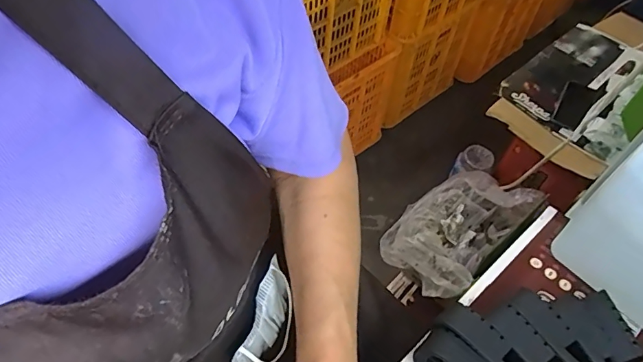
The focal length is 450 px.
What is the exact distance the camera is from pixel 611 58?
1.32m

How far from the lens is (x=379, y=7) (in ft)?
4.03

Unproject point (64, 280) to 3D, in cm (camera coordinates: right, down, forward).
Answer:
(-10.7, 4.1, 18.7)

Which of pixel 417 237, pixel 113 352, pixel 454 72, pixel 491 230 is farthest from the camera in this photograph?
pixel 454 72

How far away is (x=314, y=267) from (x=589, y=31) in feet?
4.90

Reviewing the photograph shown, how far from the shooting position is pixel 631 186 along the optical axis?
36.9 cm

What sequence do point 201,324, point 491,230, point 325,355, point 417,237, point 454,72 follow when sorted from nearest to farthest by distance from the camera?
point 201,324 < point 325,355 < point 417,237 < point 491,230 < point 454,72

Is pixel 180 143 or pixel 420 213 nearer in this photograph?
pixel 180 143

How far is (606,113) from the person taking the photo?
3.650 ft

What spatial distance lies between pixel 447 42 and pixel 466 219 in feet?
2.32

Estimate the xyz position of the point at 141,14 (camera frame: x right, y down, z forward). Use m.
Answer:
(-0.070, -0.065, 0.175)

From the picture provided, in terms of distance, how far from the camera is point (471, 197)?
47.28 inches

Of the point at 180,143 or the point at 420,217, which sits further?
the point at 420,217

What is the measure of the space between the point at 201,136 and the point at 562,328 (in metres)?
0.34

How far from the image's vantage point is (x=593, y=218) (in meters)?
0.41

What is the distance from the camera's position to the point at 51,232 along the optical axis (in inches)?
6.93

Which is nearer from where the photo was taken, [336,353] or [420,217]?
[336,353]

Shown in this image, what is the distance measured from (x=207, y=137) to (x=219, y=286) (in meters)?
0.08

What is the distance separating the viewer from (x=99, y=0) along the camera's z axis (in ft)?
0.54

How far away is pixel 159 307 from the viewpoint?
0.600ft

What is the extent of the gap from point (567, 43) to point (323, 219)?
4.432ft

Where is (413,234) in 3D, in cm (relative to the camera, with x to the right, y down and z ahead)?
(22.9, 13.3, 112.4)

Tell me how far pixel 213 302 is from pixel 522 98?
115.2 centimetres
